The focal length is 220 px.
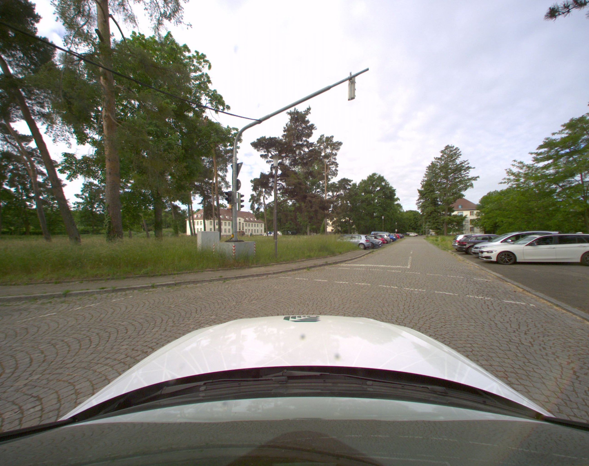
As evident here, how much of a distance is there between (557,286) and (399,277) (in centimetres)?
409

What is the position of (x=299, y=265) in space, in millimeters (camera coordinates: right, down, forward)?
(52, 1573, 10318)

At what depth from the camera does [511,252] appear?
1093 cm

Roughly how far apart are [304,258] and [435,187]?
7732 centimetres

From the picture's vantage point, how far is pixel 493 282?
7108mm

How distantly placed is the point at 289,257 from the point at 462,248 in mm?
13154

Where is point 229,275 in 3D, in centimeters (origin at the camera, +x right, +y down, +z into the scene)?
(-257, 161, 823)

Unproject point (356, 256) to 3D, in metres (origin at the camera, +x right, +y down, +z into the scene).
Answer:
(3.83, 1.62, 14.56)

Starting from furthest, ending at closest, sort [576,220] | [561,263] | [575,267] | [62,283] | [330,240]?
1. [576,220]
2. [330,240]
3. [561,263]
4. [575,267]
5. [62,283]

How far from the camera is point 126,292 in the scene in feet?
21.0

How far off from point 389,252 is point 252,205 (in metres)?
61.2

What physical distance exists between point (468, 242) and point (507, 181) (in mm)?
7063

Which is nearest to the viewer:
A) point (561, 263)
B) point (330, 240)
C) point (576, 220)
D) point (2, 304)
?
point (2, 304)

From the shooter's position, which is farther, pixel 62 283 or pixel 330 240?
pixel 330 240

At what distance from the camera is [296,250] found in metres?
13.0

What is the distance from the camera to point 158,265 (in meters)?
8.56

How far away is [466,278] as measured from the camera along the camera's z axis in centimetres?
770

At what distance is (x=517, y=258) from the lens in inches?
417

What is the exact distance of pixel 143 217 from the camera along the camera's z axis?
2028 centimetres

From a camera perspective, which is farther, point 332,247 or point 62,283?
point 332,247

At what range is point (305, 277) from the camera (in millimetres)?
8139

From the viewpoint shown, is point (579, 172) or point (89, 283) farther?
point (579, 172)

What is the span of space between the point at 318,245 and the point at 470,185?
231ft
